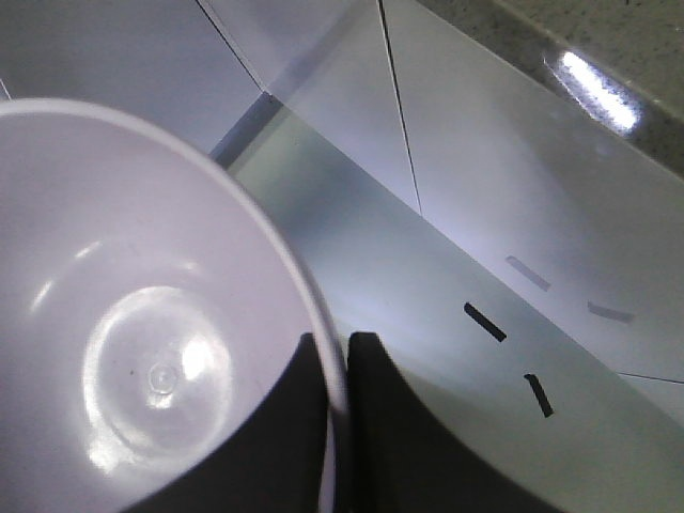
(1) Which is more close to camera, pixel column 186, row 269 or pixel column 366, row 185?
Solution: pixel column 186, row 269
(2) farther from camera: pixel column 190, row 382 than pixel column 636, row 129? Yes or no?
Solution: no
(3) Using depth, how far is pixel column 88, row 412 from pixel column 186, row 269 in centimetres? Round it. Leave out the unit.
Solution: 6
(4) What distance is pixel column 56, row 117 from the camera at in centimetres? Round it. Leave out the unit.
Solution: 11
